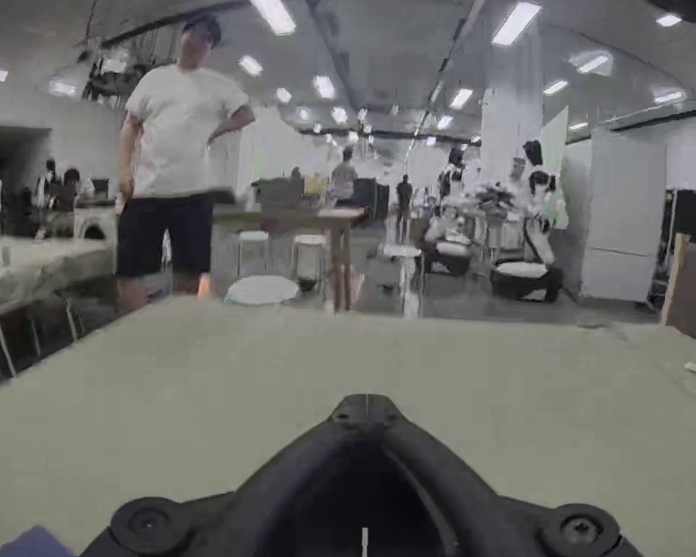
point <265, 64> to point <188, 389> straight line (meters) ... 8.15
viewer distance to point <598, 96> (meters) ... 4.98
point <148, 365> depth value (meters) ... 0.60
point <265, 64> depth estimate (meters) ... 6.36
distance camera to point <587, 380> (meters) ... 0.57
